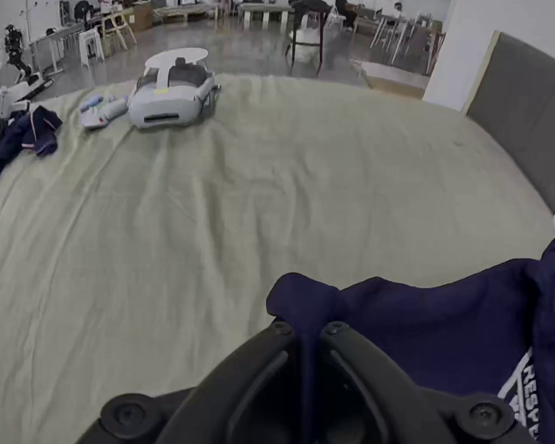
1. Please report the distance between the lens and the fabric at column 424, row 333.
roughly 221 mm
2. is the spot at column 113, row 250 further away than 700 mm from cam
no
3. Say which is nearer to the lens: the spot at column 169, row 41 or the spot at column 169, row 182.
the spot at column 169, row 182
